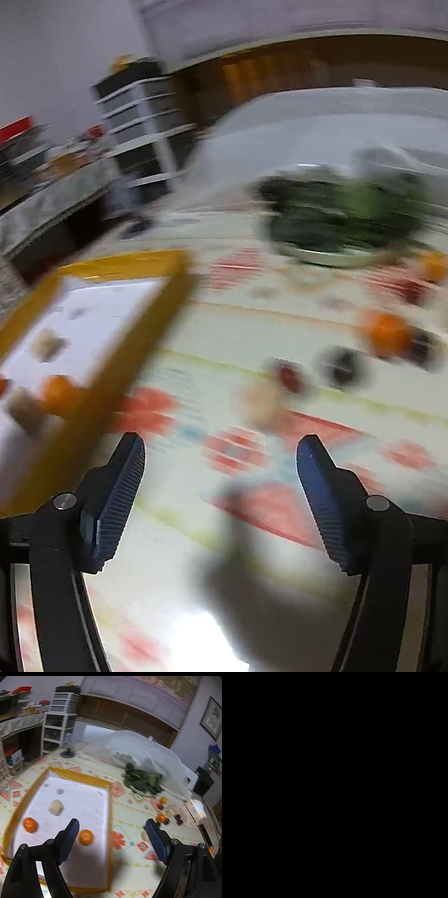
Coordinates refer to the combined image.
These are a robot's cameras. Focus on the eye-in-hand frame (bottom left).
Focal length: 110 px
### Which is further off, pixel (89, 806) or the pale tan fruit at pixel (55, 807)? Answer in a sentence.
Looking at pixel (89, 806) and the pale tan fruit at pixel (55, 807), the one further back is pixel (89, 806).

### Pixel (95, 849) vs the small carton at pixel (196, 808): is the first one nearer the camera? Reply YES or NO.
YES

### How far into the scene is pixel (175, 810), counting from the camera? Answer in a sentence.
In camera coordinates, pixel (175, 810) has a depth of 43.8 cm.

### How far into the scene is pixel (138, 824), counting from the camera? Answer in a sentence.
Pixel (138, 824) appears at a camera distance of 31.0 cm.

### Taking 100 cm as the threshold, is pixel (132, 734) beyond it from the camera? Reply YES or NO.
NO

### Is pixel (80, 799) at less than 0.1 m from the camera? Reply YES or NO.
NO

